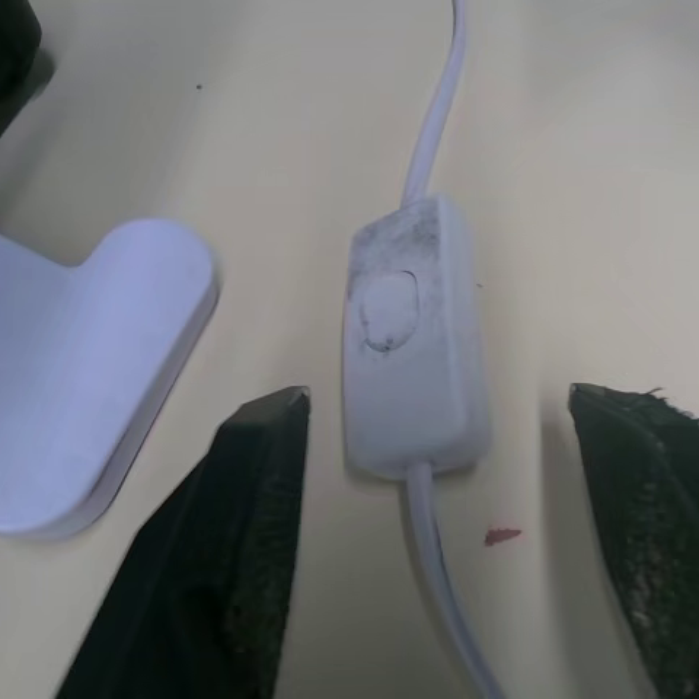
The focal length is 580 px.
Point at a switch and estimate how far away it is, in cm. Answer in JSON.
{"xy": [412, 342], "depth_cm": 10.4}
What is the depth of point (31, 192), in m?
0.173
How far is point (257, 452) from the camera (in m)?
0.078
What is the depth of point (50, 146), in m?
0.184
